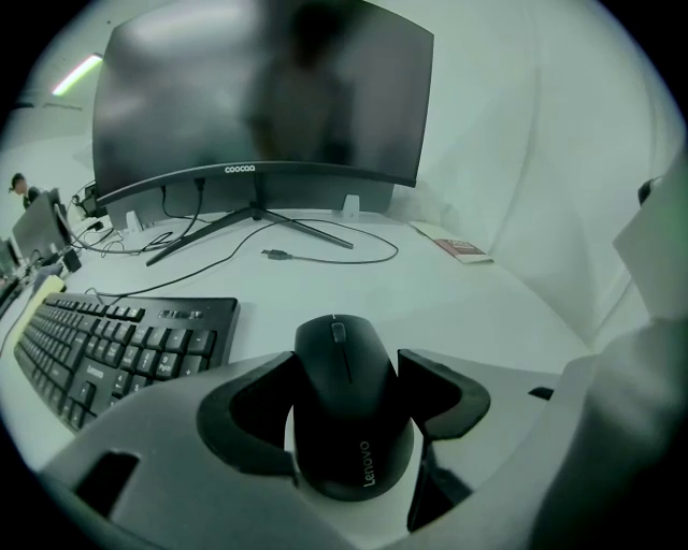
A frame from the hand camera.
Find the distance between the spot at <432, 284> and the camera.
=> 206 mm from the camera.
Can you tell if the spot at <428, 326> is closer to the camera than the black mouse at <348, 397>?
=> no
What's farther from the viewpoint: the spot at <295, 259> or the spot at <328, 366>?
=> Farther: the spot at <295, 259>
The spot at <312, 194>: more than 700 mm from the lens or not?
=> no
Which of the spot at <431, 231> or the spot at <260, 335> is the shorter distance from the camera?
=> The spot at <260, 335>, it seems.
